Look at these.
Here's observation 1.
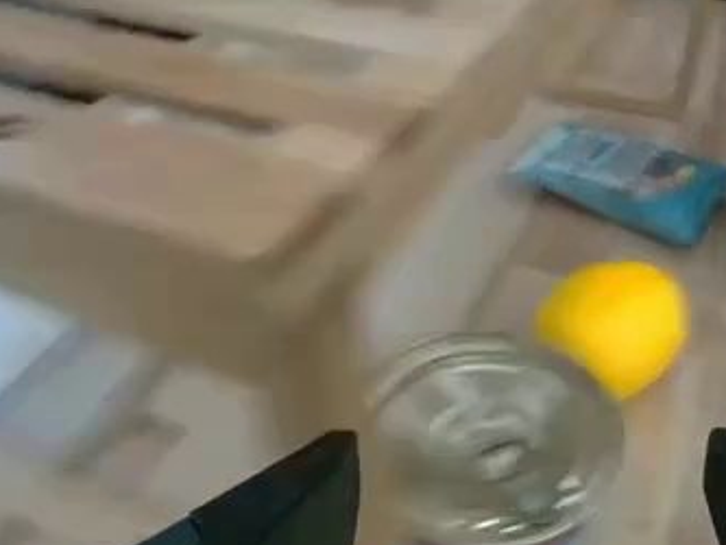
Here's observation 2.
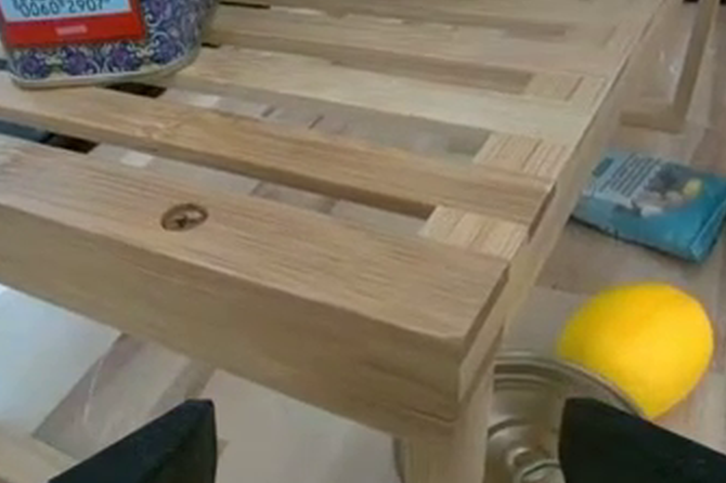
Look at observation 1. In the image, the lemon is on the right.
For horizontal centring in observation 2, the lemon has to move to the left.
